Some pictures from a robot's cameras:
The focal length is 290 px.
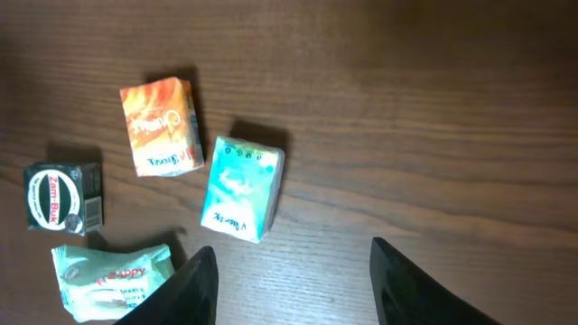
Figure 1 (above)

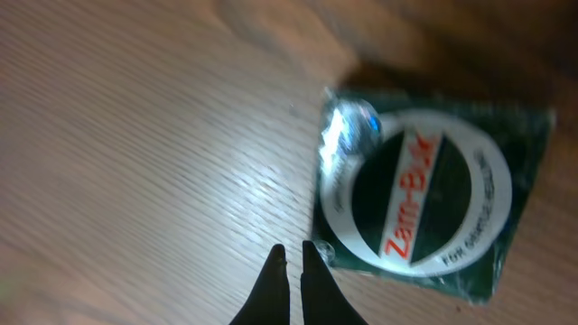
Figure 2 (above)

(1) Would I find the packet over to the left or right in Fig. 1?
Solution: left
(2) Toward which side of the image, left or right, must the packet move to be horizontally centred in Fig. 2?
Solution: left
